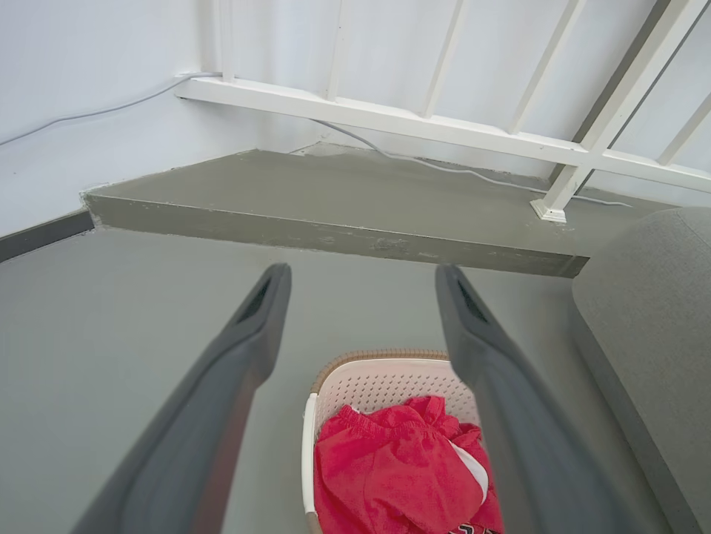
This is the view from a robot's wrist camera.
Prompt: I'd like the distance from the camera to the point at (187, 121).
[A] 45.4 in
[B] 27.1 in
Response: [B]

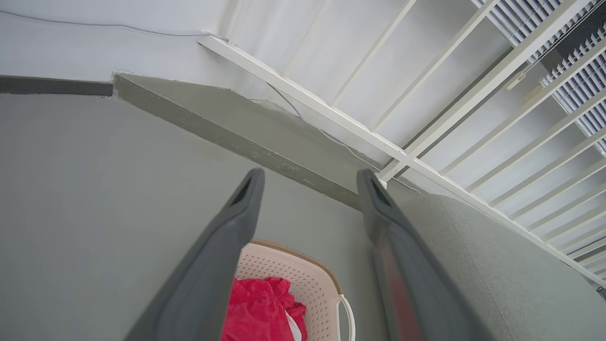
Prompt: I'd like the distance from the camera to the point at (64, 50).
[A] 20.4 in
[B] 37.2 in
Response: [A]

